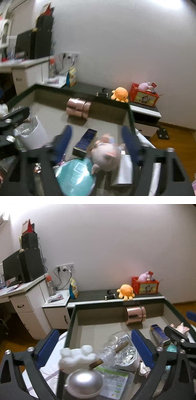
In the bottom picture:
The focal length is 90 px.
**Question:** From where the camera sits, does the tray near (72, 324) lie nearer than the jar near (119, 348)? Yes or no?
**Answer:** No.

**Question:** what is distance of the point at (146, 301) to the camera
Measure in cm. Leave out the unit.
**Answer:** 24.1

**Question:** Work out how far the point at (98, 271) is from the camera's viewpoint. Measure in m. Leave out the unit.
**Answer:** 1.097

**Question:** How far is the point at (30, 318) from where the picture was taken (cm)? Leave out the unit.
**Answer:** 78.2

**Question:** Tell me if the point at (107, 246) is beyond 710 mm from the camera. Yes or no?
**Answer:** Yes.

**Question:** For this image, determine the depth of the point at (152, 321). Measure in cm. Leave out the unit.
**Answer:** 23.2

